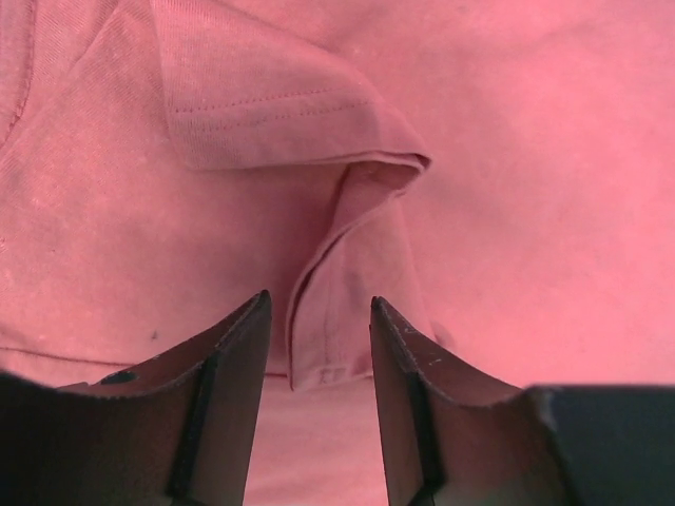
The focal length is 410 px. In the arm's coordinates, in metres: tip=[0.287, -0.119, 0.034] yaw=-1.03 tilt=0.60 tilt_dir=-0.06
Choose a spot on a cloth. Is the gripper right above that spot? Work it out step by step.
Cloth: pixel (205, 153)
Going straight down, the gripper lands at: (304, 282)
Error right in the image ~ -0.033 m
Error up in the image ~ 0.052 m
Image right, in the arm's axes = (cos(yaw), sin(yaw)) = (cos(-1.03), sin(-1.03)) = (0.515, -0.857)
Image up, in the arm's axes = (-sin(yaw), cos(yaw)) = (0.857, 0.515)
Move = error right * image right + error up * image up = -0.033 * (0.515, -0.857) + 0.052 * (0.857, 0.515) = (0.028, 0.055) m
Target = tip + move = (0.287, -0.119) + (0.028, 0.055) = (0.315, -0.064) m
Distance to move = sqrt(0.028**2 + 0.055**2) = 0.062 m
Lined up (within 0.02 m)? 0.062 >= 0.02, so no
